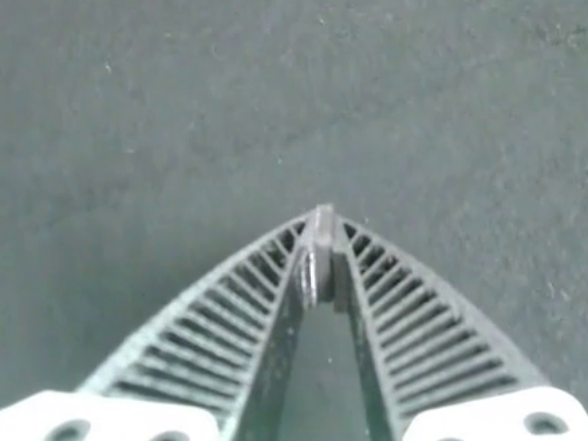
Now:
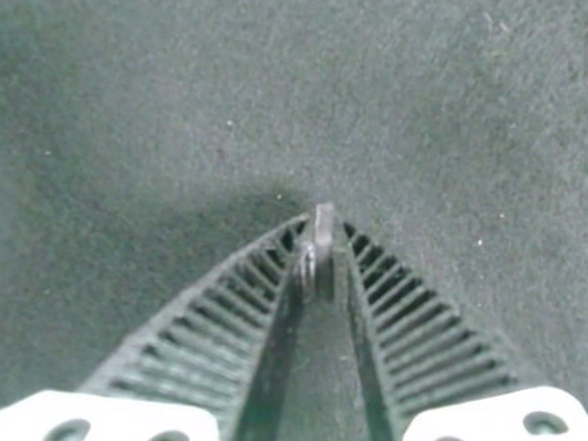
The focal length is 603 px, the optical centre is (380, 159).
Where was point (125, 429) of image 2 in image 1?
on the gripper
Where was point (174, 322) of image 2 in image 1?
on the gripper
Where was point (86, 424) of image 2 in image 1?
on the gripper
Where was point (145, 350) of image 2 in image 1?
on the gripper
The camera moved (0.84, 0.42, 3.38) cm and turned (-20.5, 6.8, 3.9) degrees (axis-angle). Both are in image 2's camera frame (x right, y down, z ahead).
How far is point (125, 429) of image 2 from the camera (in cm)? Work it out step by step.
Match in image 1: it moves with the camera, so can't triangulate
Estimated depth ≈ 7.2 cm
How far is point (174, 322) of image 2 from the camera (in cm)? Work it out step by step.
Match in image 1: it moves with the camera, so can't triangulate
Estimated depth ≈ 9.2 cm
